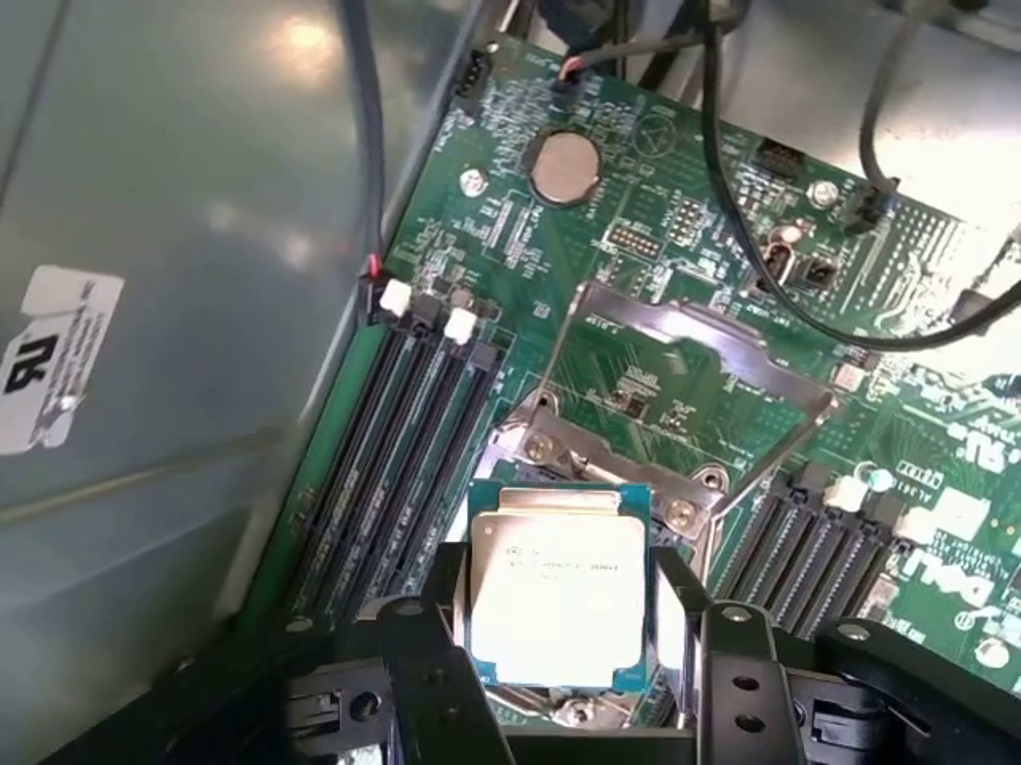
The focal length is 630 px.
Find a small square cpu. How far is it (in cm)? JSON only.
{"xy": [559, 609], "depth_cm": 13.9}
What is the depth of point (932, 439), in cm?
18.0
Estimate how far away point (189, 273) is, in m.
0.12
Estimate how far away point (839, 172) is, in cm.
17.8
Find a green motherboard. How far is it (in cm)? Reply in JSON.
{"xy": [927, 421], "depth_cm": 18.0}
